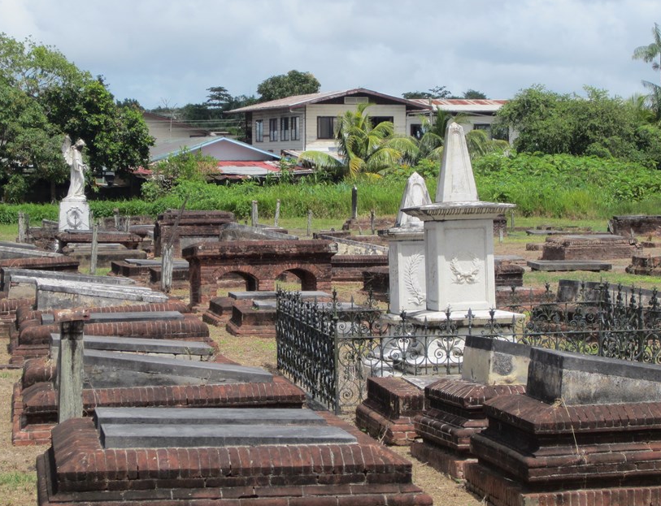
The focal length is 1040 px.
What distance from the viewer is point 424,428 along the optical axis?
789 cm

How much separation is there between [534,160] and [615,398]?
45221 millimetres

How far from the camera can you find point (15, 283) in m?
15.4

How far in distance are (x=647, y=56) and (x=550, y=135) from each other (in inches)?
911

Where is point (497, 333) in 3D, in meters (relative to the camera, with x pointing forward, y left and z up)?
(10.30, -1.66, -0.80)

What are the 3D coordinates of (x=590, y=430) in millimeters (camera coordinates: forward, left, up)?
(6069, -1518, -1035)

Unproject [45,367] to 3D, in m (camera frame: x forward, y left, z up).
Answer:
(8.91, 2.47, -0.99)

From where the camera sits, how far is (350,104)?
61.9m

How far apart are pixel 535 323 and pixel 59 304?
604cm

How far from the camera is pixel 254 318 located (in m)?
14.9

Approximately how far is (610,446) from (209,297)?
40.1 feet

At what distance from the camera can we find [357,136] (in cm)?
5193

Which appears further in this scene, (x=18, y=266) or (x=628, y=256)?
(x=628, y=256)

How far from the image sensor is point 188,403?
7.21 meters

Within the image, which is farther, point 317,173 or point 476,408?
point 317,173

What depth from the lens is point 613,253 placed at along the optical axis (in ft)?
93.2

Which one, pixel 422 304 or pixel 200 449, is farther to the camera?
pixel 422 304

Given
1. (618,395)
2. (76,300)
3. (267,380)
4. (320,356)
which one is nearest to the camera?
(618,395)

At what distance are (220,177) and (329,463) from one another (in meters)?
49.3

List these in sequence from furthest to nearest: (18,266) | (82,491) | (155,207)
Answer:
(155,207) > (18,266) > (82,491)

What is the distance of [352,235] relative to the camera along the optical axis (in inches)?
1254

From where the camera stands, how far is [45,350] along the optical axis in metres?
11.7

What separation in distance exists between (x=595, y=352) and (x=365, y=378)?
311 cm
